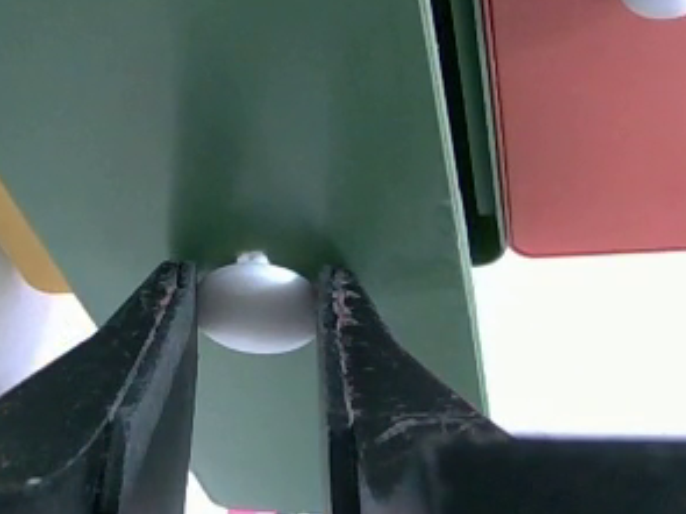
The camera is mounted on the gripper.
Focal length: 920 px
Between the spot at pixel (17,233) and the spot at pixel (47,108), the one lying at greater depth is the spot at pixel (17,233).
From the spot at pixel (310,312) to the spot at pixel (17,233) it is 14.6cm.
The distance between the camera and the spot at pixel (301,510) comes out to 22.0cm.
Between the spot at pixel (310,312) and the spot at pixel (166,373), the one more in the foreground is the spot at pixel (166,373).
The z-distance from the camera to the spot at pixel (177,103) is 12.6cm.
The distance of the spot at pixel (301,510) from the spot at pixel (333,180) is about 11.1cm.
